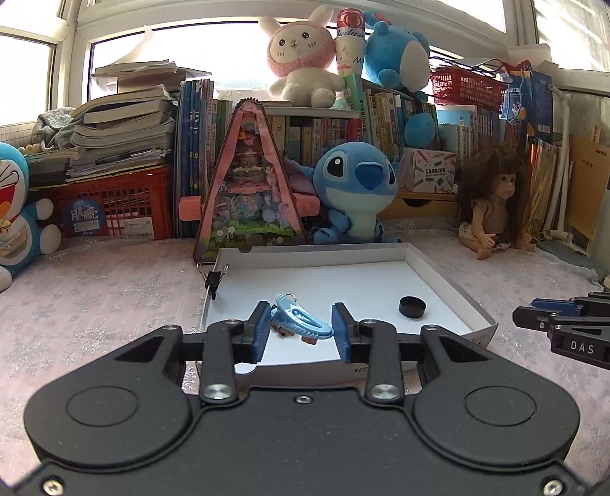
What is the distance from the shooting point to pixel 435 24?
58.4cm

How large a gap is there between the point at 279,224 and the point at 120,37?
705 millimetres

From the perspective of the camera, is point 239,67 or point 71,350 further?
point 239,67

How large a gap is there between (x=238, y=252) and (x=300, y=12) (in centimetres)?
62.1

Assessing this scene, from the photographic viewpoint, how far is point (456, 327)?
0.296 meters

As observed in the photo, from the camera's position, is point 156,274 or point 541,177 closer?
point 156,274

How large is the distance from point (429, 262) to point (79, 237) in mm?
635

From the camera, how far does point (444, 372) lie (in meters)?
0.063

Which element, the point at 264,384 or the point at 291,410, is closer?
the point at 291,410

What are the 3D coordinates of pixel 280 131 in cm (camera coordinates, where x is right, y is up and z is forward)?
(-4.3, 20.9, 51.7)

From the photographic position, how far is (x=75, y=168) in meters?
0.385

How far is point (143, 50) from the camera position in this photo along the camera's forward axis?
38.9 centimetres

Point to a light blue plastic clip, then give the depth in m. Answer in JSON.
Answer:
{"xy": [301, 322], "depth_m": 0.145}

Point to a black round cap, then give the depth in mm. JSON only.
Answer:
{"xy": [412, 306], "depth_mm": 320}

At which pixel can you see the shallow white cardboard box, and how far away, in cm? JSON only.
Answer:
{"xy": [439, 275], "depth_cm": 36.4}

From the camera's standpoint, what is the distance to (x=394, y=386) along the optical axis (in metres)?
0.061

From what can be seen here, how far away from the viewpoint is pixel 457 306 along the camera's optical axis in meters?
0.319

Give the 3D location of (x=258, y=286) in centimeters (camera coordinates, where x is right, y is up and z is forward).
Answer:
(-5.9, -6.1, 36.9)

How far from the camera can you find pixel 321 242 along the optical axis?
0.443 m

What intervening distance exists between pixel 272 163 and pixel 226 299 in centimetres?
19.9
